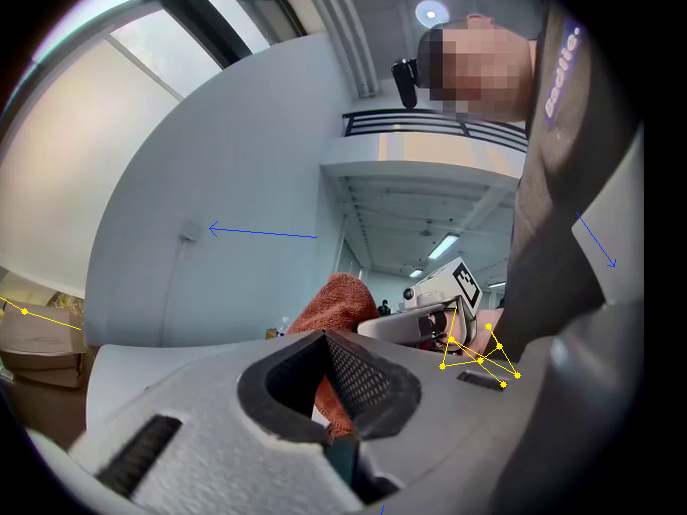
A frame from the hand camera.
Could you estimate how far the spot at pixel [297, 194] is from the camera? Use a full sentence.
In this image, the depth of the spot at pixel [297, 194] is roughly 4.0 ft.
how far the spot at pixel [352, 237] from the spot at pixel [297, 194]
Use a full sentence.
Measured in 3D, the distance from the spot at pixel [352, 237] to the spot at pixel [297, 194] is 7.5 ft.
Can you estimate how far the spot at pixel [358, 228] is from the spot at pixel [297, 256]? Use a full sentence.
The distance of the spot at pixel [297, 256] from the spot at pixel [358, 228] is about 6.8 ft.
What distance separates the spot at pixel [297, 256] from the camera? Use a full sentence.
The distance between the lens and the spot at pixel [297, 256] is 4.4 ft.
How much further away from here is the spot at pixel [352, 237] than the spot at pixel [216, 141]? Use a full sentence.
Measured from the camera, the spot at pixel [352, 237] sits behind the spot at pixel [216, 141] by 9.1 ft.
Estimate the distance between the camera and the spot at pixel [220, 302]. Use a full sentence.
Seen from the camera, the spot at pixel [220, 302] lies at a depth of 2.3 ft.
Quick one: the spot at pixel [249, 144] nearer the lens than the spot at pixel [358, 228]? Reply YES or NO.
YES
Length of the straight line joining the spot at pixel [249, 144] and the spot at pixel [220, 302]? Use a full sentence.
Between the spot at pixel [249, 144] and the spot at pixel [220, 302], the distance is 3.0 ft.
